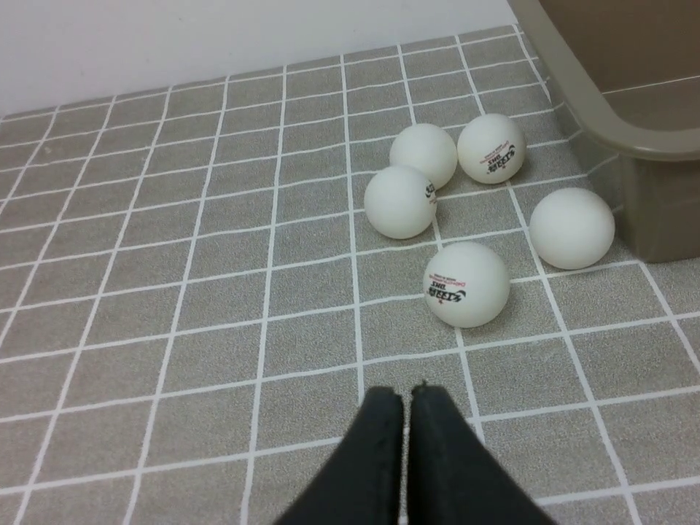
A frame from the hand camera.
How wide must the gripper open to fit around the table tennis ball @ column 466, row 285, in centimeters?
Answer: ~4.1 cm
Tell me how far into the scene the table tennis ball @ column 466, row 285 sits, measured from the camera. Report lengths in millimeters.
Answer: ~296 mm
